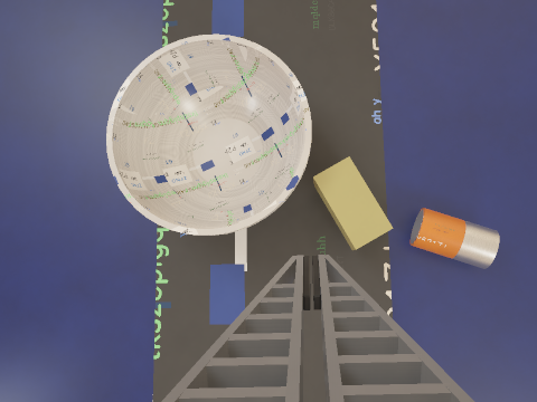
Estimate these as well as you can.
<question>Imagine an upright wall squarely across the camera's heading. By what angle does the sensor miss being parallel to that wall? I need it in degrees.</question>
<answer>79</answer>
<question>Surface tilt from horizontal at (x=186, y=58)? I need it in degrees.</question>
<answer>77</answer>
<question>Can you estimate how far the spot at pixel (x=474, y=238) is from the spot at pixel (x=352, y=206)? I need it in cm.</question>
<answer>9.9</answer>
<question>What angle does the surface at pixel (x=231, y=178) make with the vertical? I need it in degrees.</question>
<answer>90</answer>
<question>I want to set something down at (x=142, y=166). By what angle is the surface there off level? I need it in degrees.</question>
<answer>60</answer>
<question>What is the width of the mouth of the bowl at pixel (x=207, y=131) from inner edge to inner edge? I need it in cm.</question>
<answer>14.7</answer>
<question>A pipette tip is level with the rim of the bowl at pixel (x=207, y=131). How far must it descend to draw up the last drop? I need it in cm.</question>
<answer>6.2</answer>
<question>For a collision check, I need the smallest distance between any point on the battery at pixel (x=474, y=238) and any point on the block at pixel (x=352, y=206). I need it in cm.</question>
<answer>2.2</answer>
